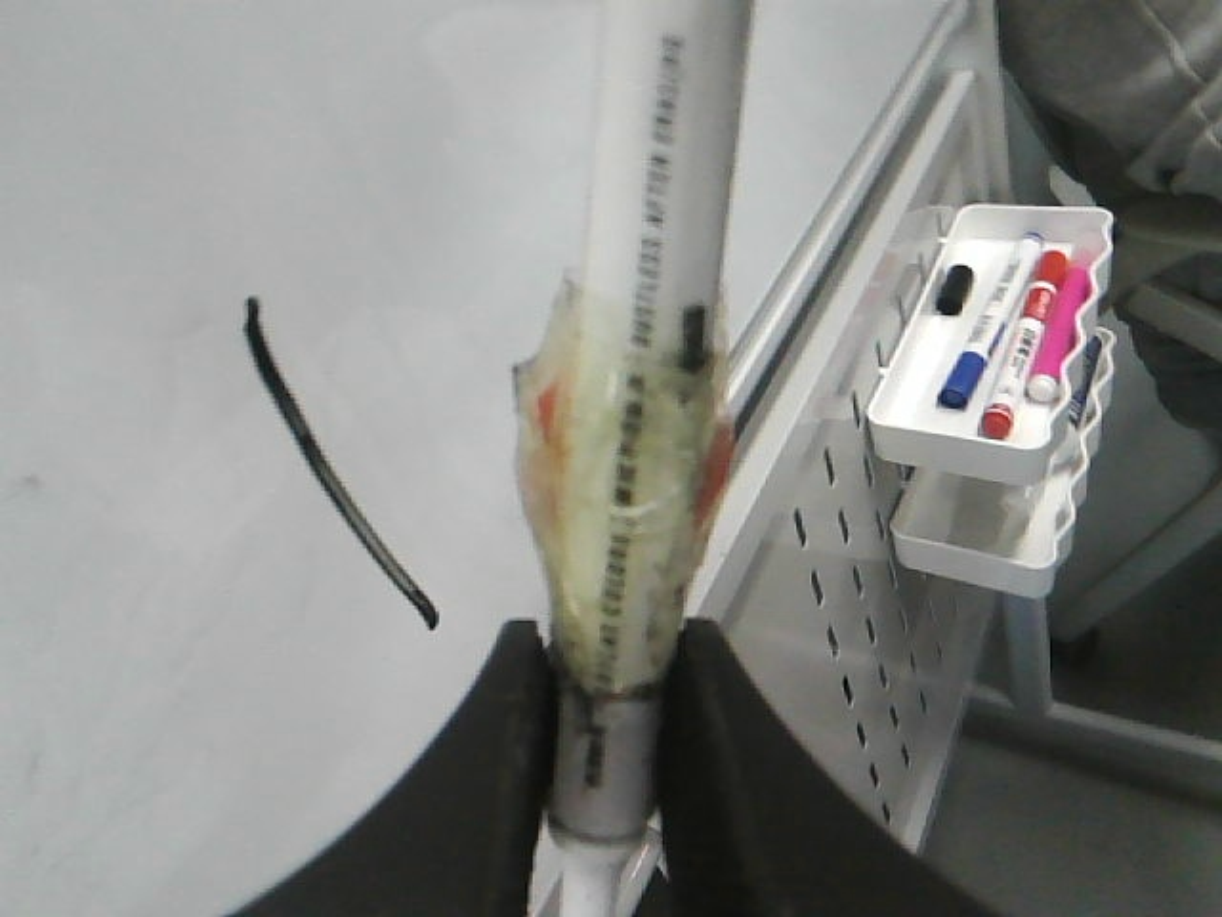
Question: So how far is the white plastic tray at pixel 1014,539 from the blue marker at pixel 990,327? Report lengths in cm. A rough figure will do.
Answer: 12

